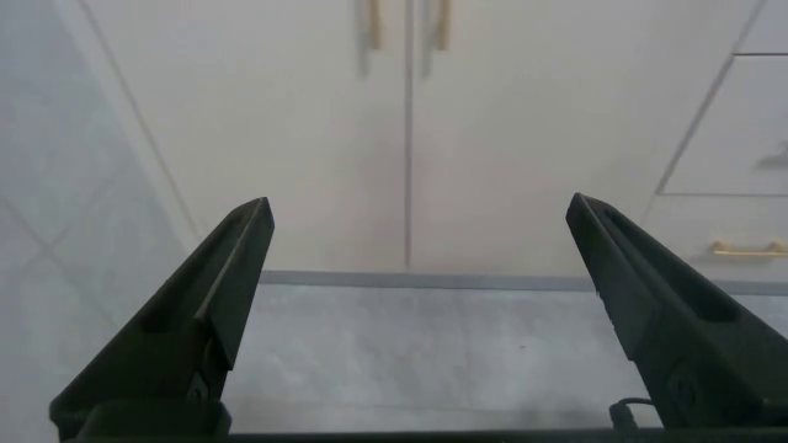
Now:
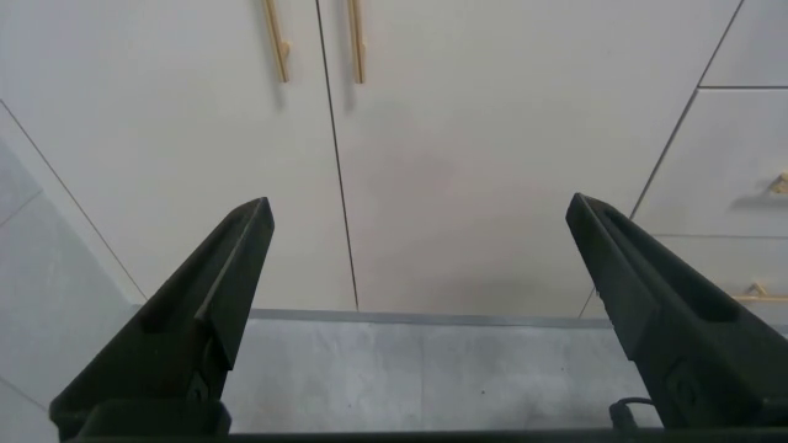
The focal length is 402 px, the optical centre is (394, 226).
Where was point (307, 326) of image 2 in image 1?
[354, 291]
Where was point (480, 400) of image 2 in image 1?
[520, 354]
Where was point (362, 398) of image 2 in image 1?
[411, 353]
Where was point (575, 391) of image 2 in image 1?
[606, 347]
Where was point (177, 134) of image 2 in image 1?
[268, 99]
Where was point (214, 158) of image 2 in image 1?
[298, 121]
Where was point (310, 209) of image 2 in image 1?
[378, 171]
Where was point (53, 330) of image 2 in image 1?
[138, 283]
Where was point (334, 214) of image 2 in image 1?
[399, 175]
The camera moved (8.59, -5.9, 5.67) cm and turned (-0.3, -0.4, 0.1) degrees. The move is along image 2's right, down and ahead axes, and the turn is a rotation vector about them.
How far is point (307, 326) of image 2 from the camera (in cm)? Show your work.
Same point in image 1: (354, 291)
Lens distortion: small
With the camera's turn undone = (354, 291) rotated by (0.3, 0.4, -0.1) degrees = (357, 289)
Parallax in x = 357 - 307 = 50 px
Pixels from centre = 357 - 394 = -37 px
Depth = (focal length · move right - pixels from centre · move ahead) / parallax = (402 · 8.59 - (-37) · 5.67) / 50 = (3453.18 - (-209.79)) / 50 = 3662.97 / 50 = 73.3 cm
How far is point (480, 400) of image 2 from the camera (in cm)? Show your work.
Same point in image 1: (520, 354)
Lens distortion: small
With the camera's turn undone = (520, 354) rotated by (0.3, 0.4, -0.1) degrees = (523, 352)
Parallax in y = 352 - 400 = -48 px
Pixels from centre = 352 - 226 = 126 px
Depth = (focal length · move down - pixels from centre · move ahead) / parallax = (402 · (-5.9) - 126 · 5.67) / (-48) = (-2371.8 - 714.42) / (-48) = -3086.22 / (-48) = 64.3 cm
